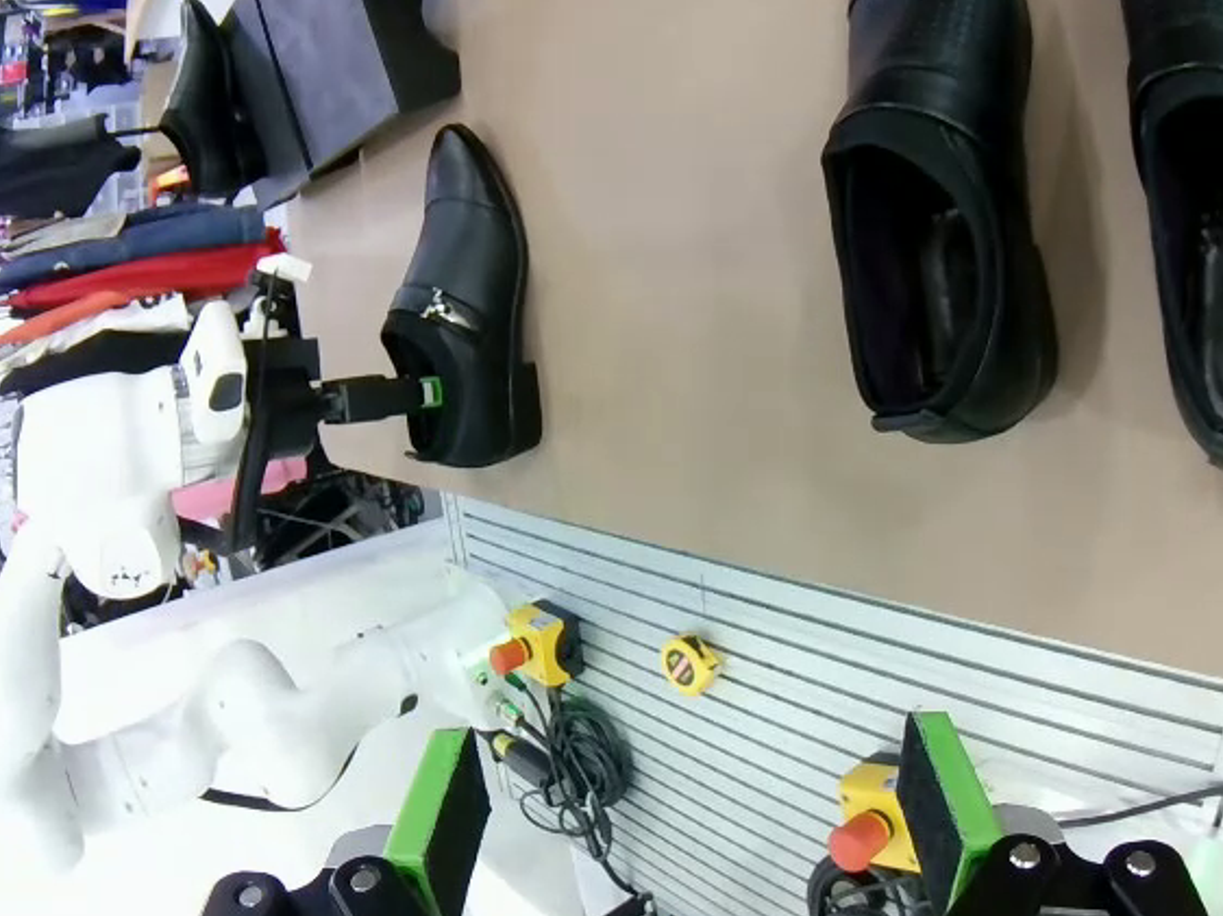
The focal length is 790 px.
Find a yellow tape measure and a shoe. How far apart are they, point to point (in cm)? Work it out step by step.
Yellow tape measure: pixel (686, 658), depth ~ 75.9 cm
Shoe: pixel (947, 301), depth ~ 31.6 cm
Offset in the image plane ~ 25.6 cm
Depth offset = 75.9 - 31.6 = 44.3 cm
Straight-line distance = sqrt(offset in the image plane**2 + depth offset**2) = sqrt(25.6**2 + 44.3**2) = 51.2 cm
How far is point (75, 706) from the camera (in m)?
1.469
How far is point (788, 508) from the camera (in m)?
0.461
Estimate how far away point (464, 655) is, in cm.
96.5
